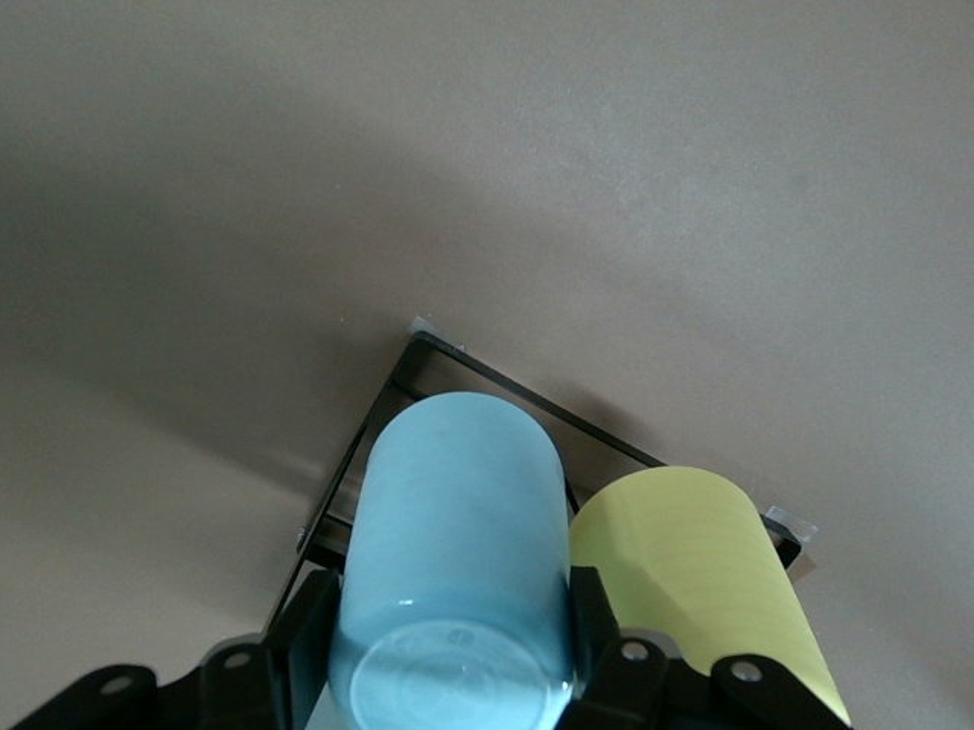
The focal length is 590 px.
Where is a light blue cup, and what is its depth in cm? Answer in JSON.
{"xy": [451, 639], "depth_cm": 11.8}
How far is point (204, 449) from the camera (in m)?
0.289
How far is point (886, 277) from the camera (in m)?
0.270
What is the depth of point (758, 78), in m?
0.242
